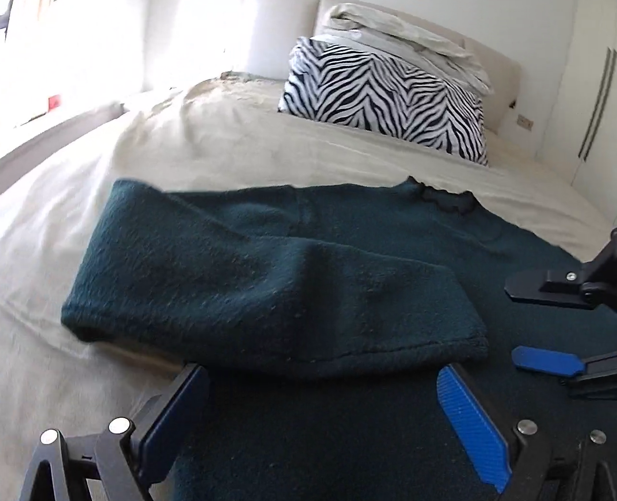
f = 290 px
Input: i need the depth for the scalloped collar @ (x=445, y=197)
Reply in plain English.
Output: The depth of the scalloped collar @ (x=445, y=197) is 33.7 centimeters.
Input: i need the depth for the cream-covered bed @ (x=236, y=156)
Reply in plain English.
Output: The depth of the cream-covered bed @ (x=236, y=156) is 36.8 centimeters.
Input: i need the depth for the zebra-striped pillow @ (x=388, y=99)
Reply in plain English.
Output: The depth of the zebra-striped pillow @ (x=388, y=99) is 66.1 centimeters.
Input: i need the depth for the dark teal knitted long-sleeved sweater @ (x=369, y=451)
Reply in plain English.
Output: The depth of the dark teal knitted long-sleeved sweater @ (x=369, y=451) is 10.4 centimeters.
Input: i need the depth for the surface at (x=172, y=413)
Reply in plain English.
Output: The depth of the surface at (x=172, y=413) is 7.3 centimeters.
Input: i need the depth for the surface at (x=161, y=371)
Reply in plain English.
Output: The depth of the surface at (x=161, y=371) is 12.4 centimeters.
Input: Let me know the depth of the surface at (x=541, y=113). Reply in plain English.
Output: The surface at (x=541, y=113) sits 152.3 centimeters from the camera.
